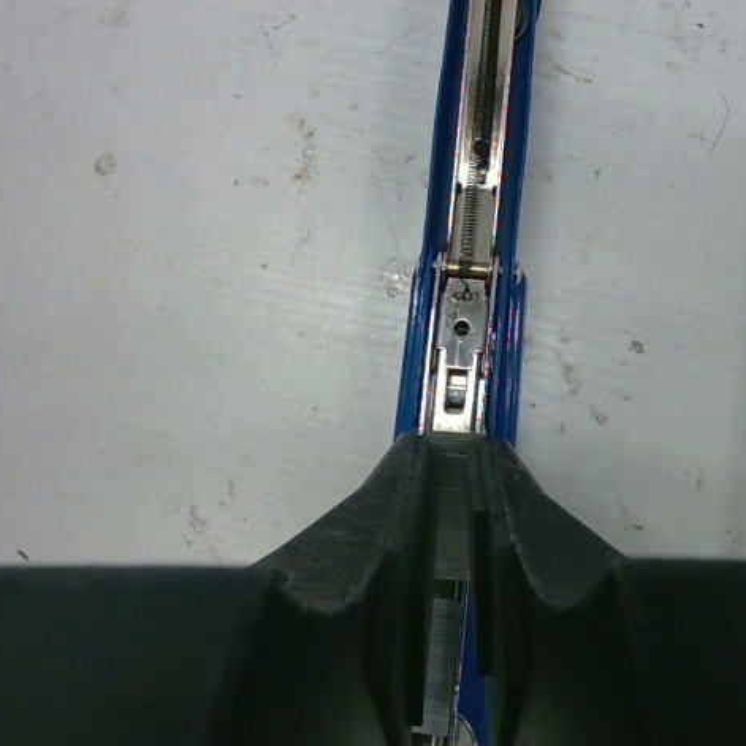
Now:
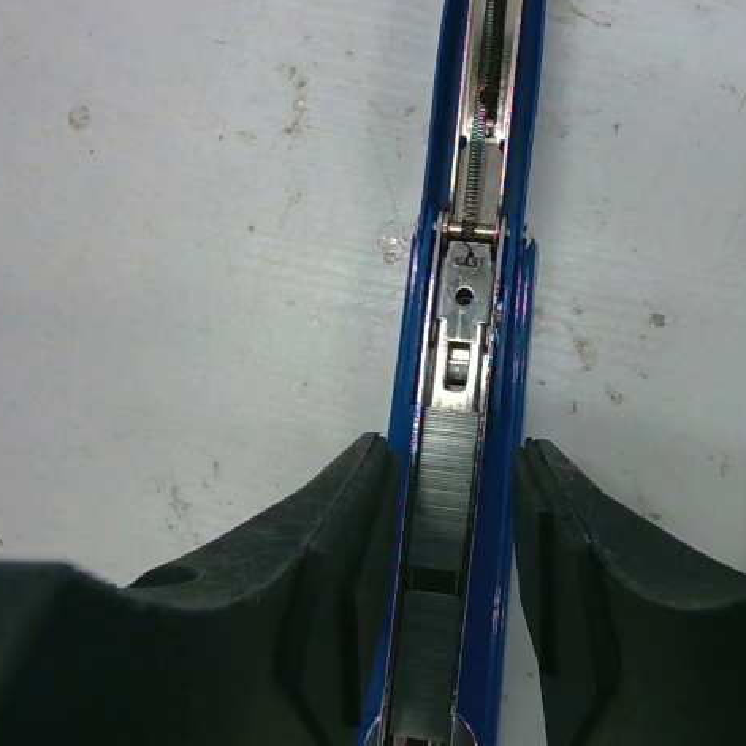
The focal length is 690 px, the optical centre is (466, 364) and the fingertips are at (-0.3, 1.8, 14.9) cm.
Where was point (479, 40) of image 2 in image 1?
[473, 96]
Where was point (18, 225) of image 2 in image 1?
[47, 264]
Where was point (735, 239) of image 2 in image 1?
[706, 273]
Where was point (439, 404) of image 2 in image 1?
[440, 426]
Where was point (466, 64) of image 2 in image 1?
[461, 119]
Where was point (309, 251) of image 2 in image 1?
[318, 286]
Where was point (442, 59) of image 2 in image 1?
[440, 115]
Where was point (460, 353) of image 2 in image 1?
[458, 380]
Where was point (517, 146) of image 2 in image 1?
[507, 193]
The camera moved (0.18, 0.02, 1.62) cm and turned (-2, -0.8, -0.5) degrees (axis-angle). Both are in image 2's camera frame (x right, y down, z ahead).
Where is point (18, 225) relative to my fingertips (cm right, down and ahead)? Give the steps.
Same point in image 1: (47, 264)
Lens distortion: small
Corrected for the turn = (47, 264) rotated by (2, 0.8, 0.5) degrees = (59, 237)
Disparity in x = 59 - 18 = 41 px
Pixels from centre = 59 - 466 = -407 px
Depth = (focal length × move right - pixels from centre × move ahead) / disparity = (690 × 0.18 - (-407) × 1.62) / 41 = (124.2 - (-659.34)) / 41 = 783.54 / 41 = 19.1 cm
Right of the camera ≈ -12.6 cm
Down from the camera ≈ -3.9 cm
From the fingertips = (right, down, depth) - fingertips = (-12.6, -3.9, 19.1) - (-0.3, 1.8, 14.9) = (-12.3, -5.7, 4.2) cm
Between the fingers? no
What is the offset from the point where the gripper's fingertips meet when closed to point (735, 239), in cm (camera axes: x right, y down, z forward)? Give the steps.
Same point in image 1: (706, 273)
Lens distortion: small
Corrected for the turn = (706, 273) rotated by (2, 0.8, 0.5) degrees = (719, 250)
Disparity in x = 719 - 735 = -16 px
Pixels from centre = 719 - 466 = 253 px
Depth = (focal length × move right - pixels from centre × move ahead) / disparity = (690 × 0.18 - 253 × 1.62) / (-16) = (124.2 - 409.86) / (-16) = -285.66 / (-16) = 17.9 cm
Right of the camera = (x - centre x) × depth / focal length = (735 - 466) × 17.9 / 690 = 7.0 cm
Down from the camera = (y - centre y) × depth / focal length = (239 - 364) × 17.9 / 690 = -3.2 cm
From the fingertips = (right, down, depth) - fingertips = (7.0, -3.2, 17.9) - (-0.3, 1.8, 14.9) = (7.3, -5.0, 3.0) cm
Between the fingers? no
